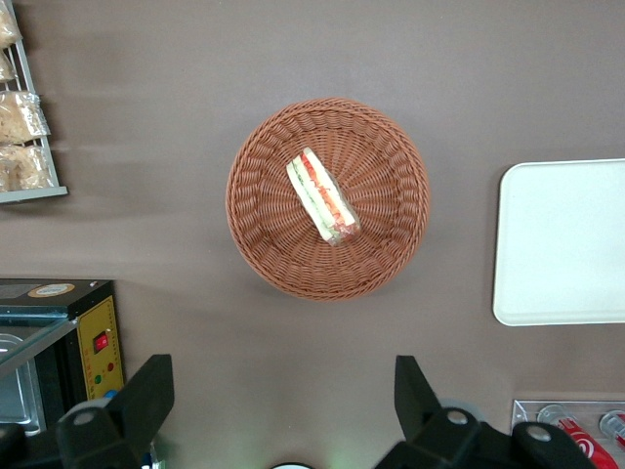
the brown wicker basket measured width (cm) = 29.2
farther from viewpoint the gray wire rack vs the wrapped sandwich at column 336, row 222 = gray wire rack
